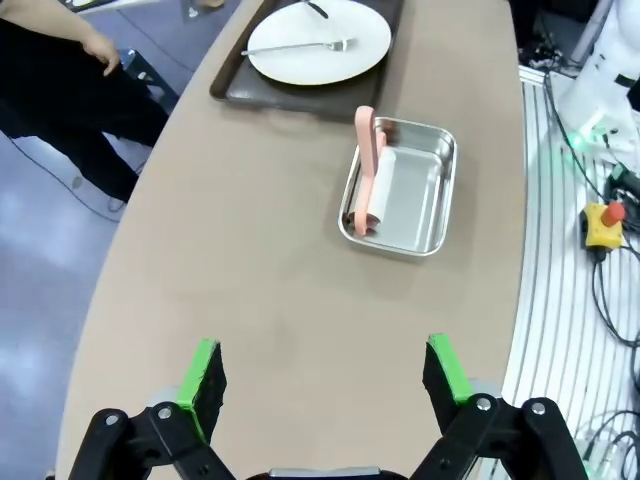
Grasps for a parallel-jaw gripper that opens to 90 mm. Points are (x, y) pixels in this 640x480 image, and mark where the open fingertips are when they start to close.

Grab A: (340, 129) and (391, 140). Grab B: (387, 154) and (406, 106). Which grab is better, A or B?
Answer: A

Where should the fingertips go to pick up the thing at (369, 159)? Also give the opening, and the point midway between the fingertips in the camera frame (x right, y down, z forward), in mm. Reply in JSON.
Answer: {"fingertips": [[344, 153], [386, 116]], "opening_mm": 65, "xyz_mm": [49, -115, 361]}

